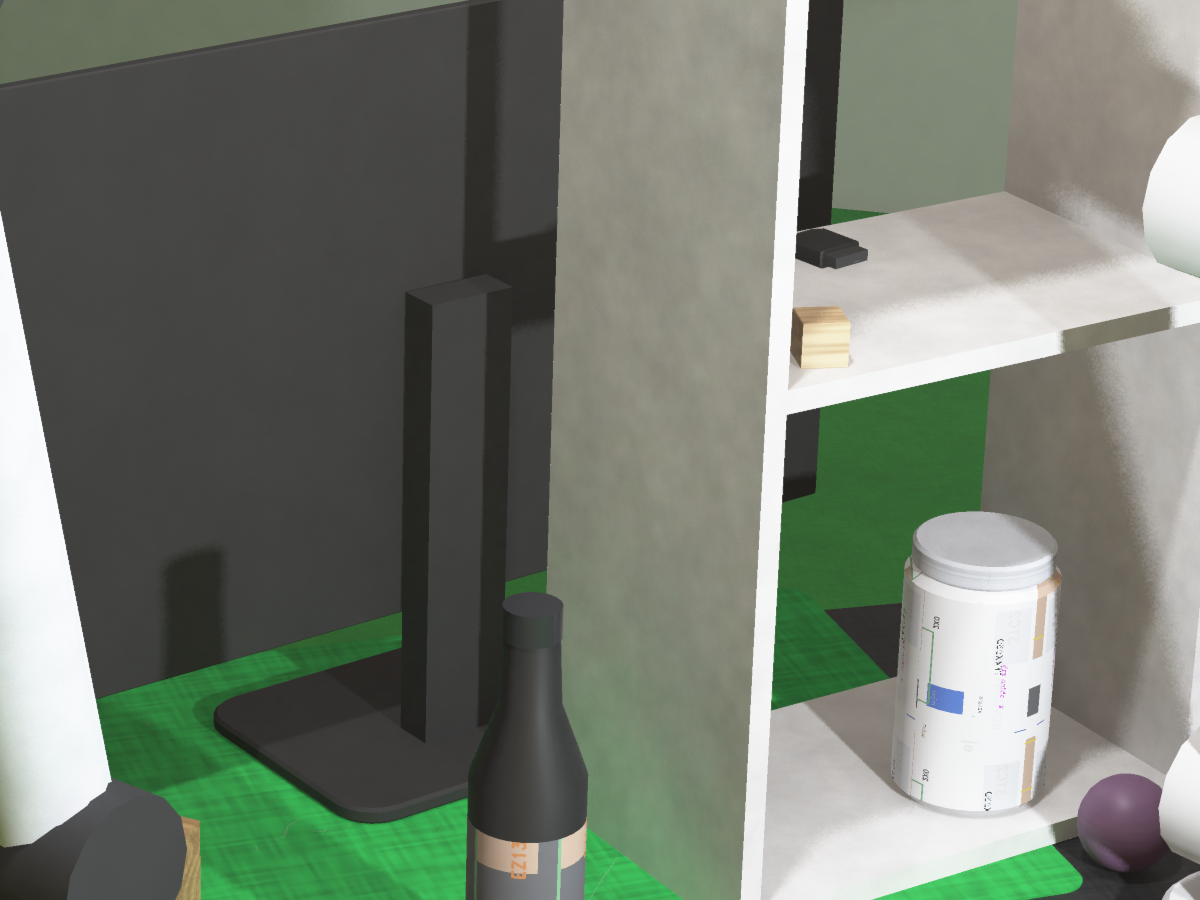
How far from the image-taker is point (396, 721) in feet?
7.536

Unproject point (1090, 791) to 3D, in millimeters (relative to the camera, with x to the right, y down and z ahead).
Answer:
(271, 189, 2170)

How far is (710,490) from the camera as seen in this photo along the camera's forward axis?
2032 mm

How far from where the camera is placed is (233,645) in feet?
7.197

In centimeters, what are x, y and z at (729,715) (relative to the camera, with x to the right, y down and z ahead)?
(6.8, 13.9, 205.7)

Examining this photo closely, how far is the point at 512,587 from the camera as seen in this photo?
14.122 ft

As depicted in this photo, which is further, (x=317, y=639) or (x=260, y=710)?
(x=317, y=639)

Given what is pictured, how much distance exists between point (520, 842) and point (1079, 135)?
0.554m

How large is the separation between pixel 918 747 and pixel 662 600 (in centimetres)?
19.9

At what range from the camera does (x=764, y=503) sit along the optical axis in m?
1.996

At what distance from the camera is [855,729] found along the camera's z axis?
2299 millimetres

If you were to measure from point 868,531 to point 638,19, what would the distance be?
98.71 inches

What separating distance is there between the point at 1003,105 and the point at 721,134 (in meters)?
3.509

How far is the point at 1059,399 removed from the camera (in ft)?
7.464

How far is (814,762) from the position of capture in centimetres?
225.8

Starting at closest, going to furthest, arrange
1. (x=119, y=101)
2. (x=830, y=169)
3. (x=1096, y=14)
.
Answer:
(x=119, y=101)
(x=1096, y=14)
(x=830, y=169)

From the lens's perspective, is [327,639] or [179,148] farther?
[327,639]
